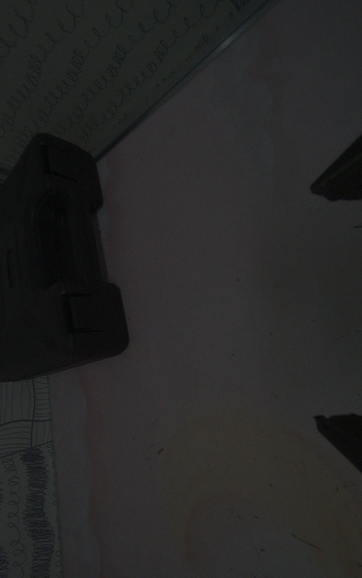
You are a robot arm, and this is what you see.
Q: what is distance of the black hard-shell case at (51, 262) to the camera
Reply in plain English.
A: Roughly 28.9 cm.
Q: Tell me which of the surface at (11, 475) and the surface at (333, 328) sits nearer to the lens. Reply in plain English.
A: The surface at (333, 328).
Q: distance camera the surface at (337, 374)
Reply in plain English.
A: 15.6 cm.
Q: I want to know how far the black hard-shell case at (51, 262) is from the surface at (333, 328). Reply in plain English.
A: About 25.0 cm apart.
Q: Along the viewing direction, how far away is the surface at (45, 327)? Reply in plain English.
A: The depth is 25.1 cm.
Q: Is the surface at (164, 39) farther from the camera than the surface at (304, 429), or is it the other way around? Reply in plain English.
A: The surface at (164, 39) is the more distant one.
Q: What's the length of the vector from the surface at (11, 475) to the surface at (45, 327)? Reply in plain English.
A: It's about 26.4 cm.
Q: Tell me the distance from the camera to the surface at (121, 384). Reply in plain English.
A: Around 27.6 cm.
